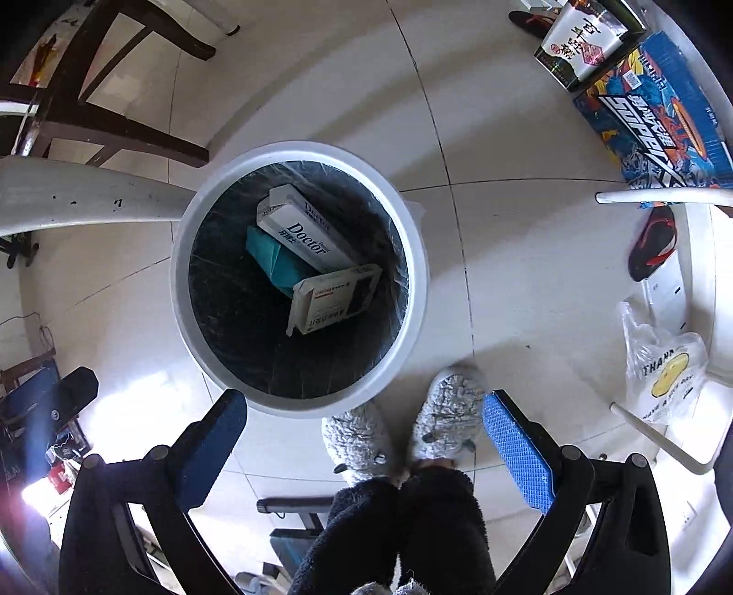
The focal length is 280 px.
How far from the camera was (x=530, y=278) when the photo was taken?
1.405 feet

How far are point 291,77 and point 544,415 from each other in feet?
2.816

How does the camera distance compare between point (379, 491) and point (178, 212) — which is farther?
point (379, 491)

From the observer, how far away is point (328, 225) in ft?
0.917

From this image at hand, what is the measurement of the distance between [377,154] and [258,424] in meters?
0.583

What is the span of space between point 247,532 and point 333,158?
3.414 ft

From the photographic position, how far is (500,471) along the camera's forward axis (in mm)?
506

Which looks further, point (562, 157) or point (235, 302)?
point (562, 157)

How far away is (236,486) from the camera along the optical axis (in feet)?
2.000

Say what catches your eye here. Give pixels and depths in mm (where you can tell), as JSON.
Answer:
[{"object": "red slipper", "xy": [653, 247]}, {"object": "smaller white carton", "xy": [334, 298], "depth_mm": 302}, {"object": "teal packet", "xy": [270, 258], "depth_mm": 276}, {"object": "plastic bag", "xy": [664, 366]}]

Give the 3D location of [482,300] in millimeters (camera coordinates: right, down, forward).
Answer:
(198, -20, 447)

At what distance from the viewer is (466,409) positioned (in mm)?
445

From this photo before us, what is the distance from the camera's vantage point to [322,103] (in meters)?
0.409

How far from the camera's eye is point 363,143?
16.47 inches

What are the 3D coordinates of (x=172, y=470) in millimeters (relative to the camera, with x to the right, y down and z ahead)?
(-55, 45, 57)

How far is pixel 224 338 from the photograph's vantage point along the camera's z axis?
0.274 m

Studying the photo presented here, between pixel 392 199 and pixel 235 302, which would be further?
pixel 235 302

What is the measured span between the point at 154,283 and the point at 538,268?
80.1 cm
